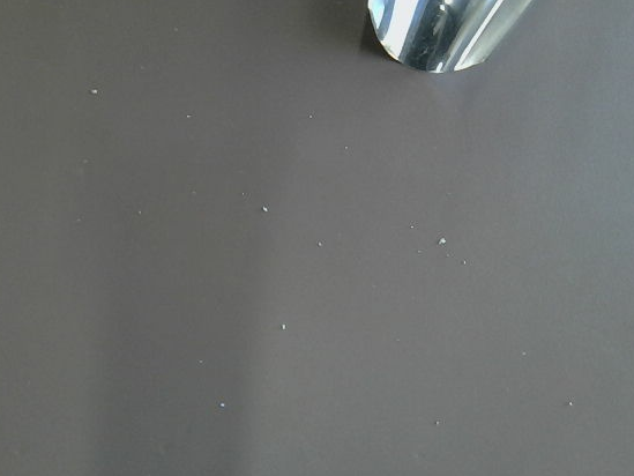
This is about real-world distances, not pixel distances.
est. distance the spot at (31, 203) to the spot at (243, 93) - 140 millimeters
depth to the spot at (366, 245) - 311 millimeters
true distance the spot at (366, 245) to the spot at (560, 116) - 130 millimeters
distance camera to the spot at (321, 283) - 313 millimeters
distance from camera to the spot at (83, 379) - 319 millimeters
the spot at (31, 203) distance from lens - 308 millimeters
